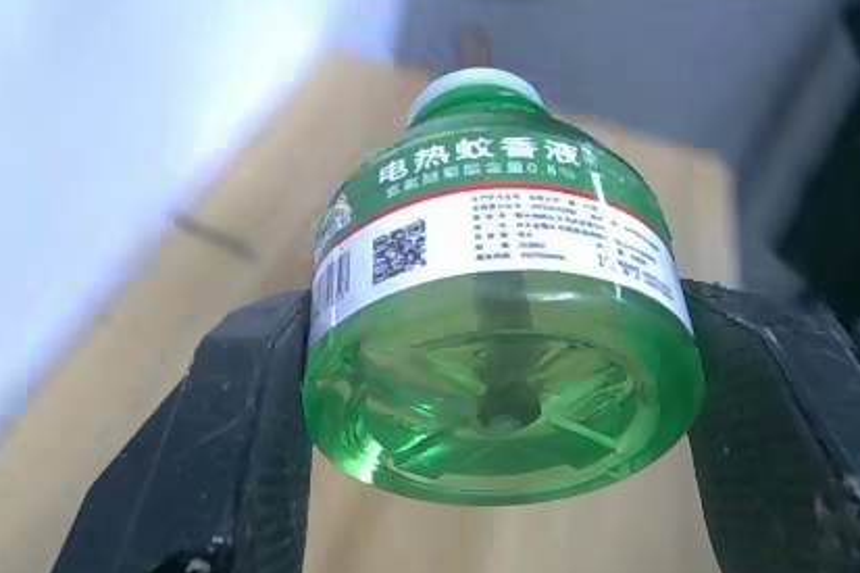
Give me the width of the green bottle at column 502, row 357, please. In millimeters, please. 38 millimeters.
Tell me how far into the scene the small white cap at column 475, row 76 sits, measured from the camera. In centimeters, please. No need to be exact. 11 centimeters.
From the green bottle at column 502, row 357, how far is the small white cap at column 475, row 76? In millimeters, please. 49 millimeters.
